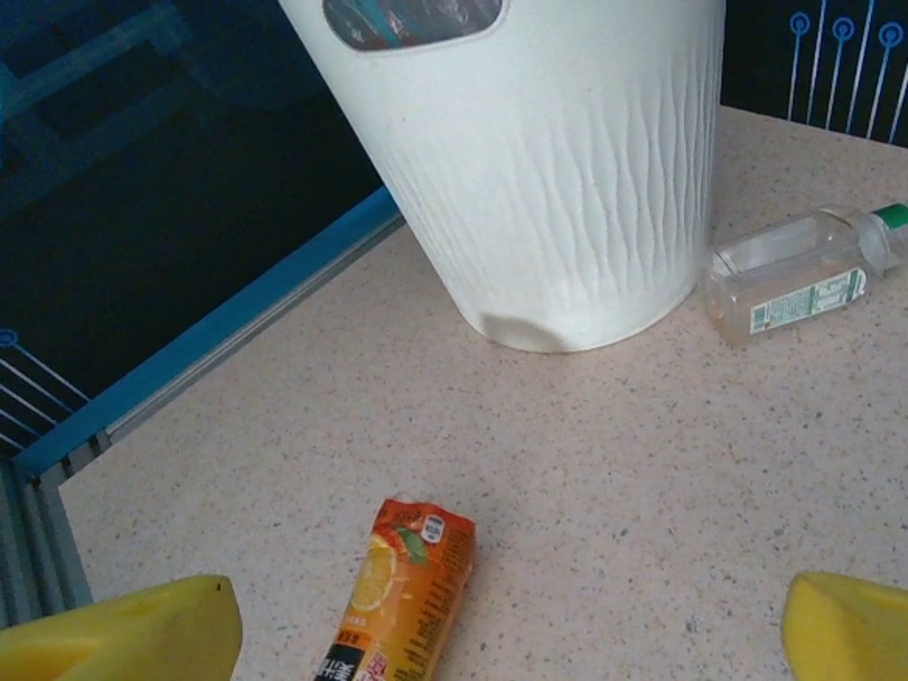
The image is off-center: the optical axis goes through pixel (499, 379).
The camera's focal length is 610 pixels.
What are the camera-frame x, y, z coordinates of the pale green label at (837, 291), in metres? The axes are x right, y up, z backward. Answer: [0.219, 0.057, -0.392]
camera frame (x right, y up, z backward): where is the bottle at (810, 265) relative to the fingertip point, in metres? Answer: [0.201, 0.109, -0.301]
